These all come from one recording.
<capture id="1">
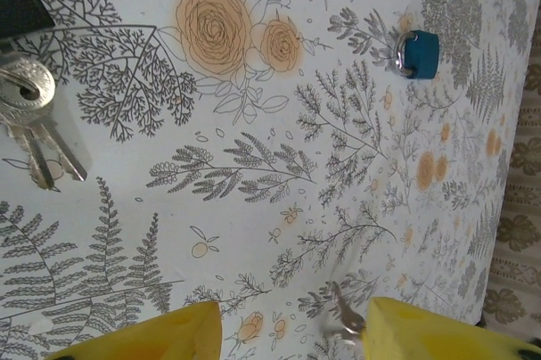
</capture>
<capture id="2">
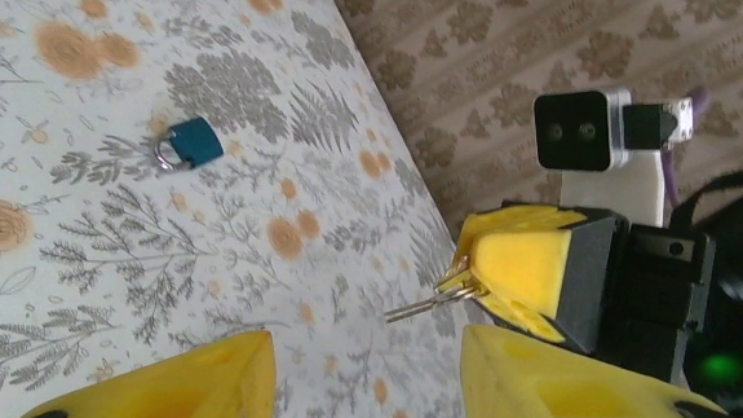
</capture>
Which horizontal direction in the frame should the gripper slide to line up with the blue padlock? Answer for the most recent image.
left

